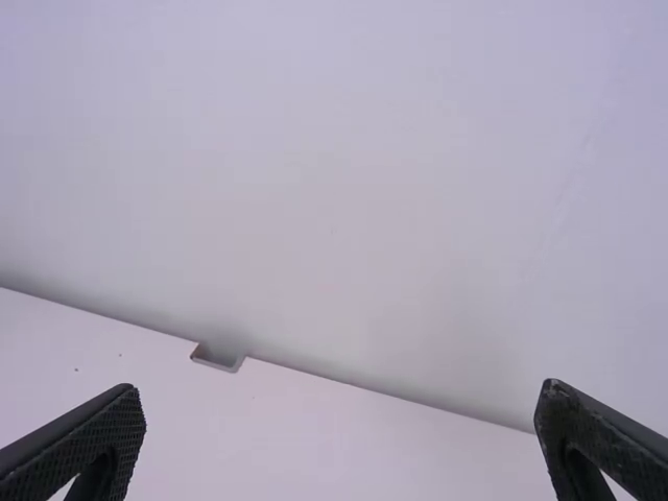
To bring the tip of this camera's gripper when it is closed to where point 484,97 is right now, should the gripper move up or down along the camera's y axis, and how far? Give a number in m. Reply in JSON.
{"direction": "up", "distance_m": 0.169}

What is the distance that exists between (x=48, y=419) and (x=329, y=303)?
31.9 cm

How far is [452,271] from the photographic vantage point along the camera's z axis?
43.3 cm

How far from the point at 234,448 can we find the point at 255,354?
5.83 inches

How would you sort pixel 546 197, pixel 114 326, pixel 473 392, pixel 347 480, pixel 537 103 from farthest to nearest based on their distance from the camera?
pixel 114 326, pixel 473 392, pixel 347 480, pixel 546 197, pixel 537 103

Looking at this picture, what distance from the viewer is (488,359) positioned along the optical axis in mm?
477

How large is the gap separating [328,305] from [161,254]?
218mm

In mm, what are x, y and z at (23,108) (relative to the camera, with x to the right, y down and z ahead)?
(-348, -165, 453)

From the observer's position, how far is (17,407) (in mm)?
425

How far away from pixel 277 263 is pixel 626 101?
36.3 cm

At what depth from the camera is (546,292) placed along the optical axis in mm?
421

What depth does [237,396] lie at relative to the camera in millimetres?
480

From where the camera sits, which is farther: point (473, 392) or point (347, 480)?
point (473, 392)

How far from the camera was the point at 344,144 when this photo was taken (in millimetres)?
393

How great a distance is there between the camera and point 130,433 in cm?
9.0

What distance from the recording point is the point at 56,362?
0.48 meters

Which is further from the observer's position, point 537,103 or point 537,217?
point 537,217

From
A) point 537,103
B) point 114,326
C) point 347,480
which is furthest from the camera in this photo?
point 114,326

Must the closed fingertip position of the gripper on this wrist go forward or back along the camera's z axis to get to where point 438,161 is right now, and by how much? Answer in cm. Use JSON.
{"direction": "forward", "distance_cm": 28.6}

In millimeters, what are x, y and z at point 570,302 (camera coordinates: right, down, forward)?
(243, 48, 420)

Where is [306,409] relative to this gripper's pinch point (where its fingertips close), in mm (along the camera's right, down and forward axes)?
(-35, 146, 384)

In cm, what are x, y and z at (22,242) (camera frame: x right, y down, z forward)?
(-42.8, -1.7, 55.4)

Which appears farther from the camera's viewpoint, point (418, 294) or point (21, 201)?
point (21, 201)

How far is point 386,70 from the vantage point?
354 mm

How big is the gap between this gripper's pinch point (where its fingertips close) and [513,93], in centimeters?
33.4

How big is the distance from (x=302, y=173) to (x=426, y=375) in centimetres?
29.0

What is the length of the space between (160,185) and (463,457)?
459 millimetres
